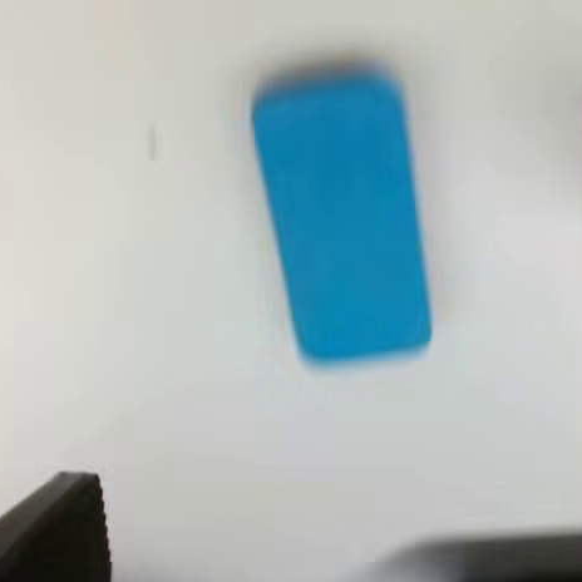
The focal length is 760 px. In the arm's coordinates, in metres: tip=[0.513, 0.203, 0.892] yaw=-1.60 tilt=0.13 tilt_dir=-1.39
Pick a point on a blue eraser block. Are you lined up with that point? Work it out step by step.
Blue eraser block: at (330, 134)
Spot straight below the gripper: (290, 230)
Error right in the image ≈ 0.014 m
Error up in the image ≈ 0.033 m
Image right, in the arm's axes = (cos(yaw), sin(yaw)) = (cos(-1.60), sin(-1.60)) = (-0.029, -1.000)
Image up, in the arm's axes = (-sin(yaw), cos(yaw)) = (1.000, -0.029)
Move = error right · image right + error up · image up = 0.014 · (-0.029, -1.000) + 0.033 · (1.000, -0.029) = (0.033, -0.015) m
New position = tip + move = (0.513, 0.203) + (0.033, -0.015) = (0.546, 0.188) m
Length of the move = √(0.033² + (-0.015)²) = 0.036 m
Lined up (within 0.02 m)? 0.036 ≥ 0.02, so no
